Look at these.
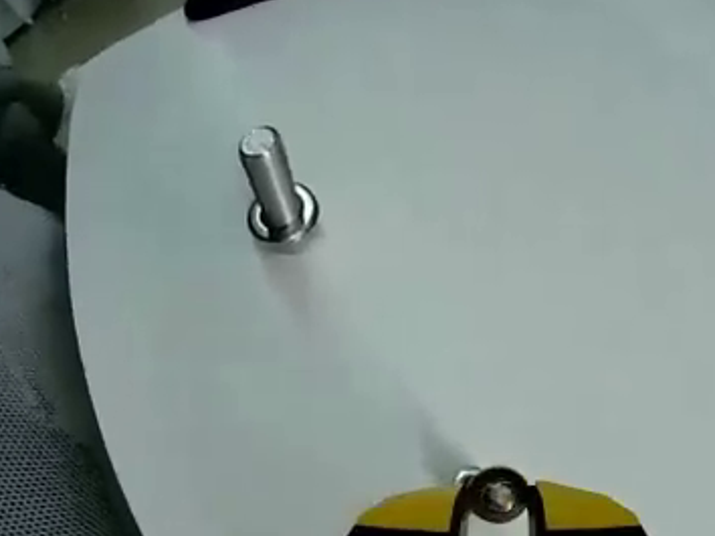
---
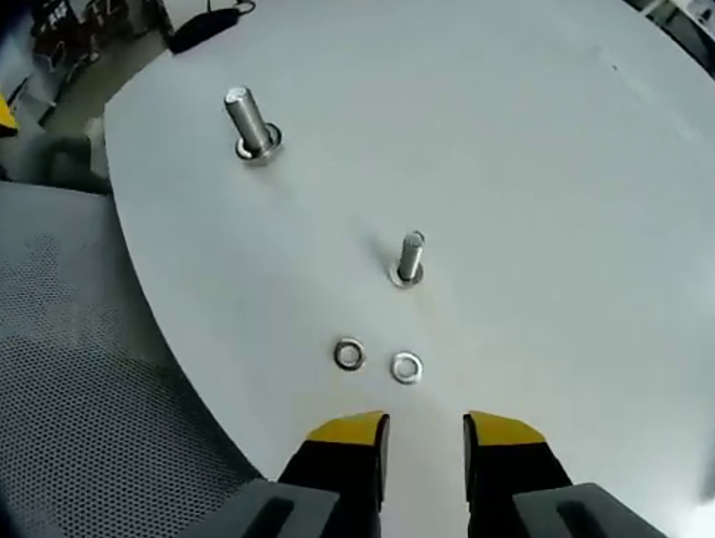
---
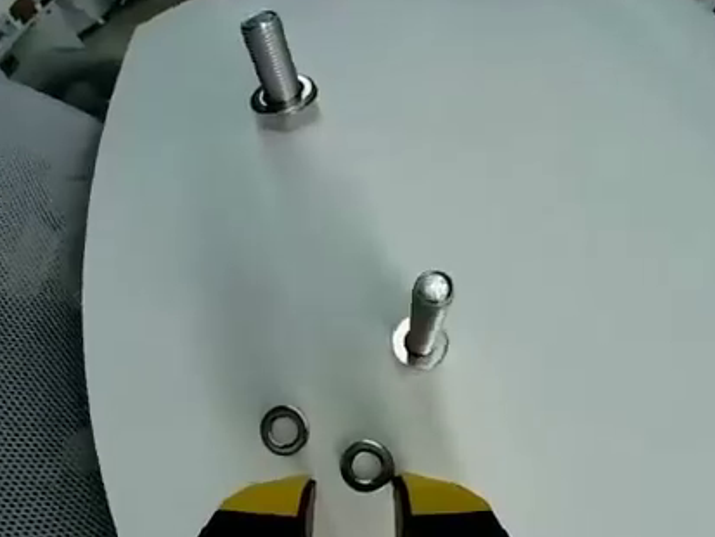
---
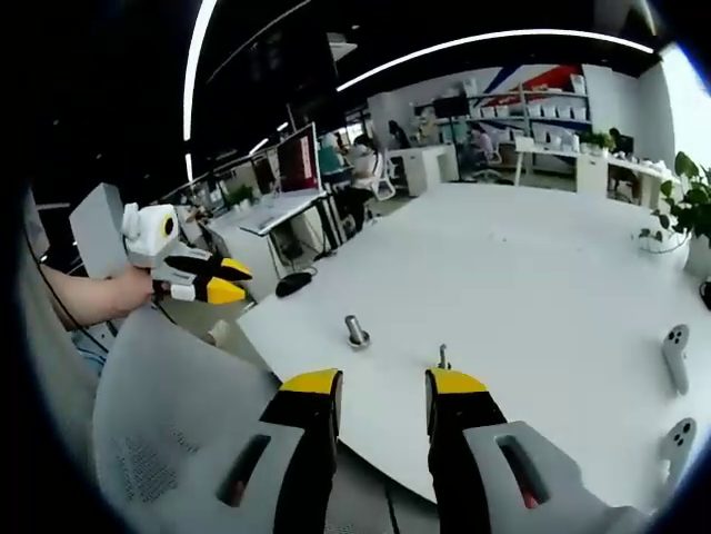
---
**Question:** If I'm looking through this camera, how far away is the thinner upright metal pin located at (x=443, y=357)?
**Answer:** Around 0.291 m.

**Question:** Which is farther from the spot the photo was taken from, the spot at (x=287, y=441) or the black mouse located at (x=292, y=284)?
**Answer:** The black mouse located at (x=292, y=284).

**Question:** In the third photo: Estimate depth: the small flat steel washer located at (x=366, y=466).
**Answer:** Around 0.117 m.

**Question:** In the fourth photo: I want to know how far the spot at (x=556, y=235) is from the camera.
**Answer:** Around 0.524 m.

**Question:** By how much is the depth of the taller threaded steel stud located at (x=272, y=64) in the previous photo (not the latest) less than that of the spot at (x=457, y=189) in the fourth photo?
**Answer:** 0.923 m.

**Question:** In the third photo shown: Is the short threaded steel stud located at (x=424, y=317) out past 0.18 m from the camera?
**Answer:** Nope.

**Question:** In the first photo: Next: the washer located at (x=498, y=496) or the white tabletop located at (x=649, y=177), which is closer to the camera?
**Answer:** The washer.

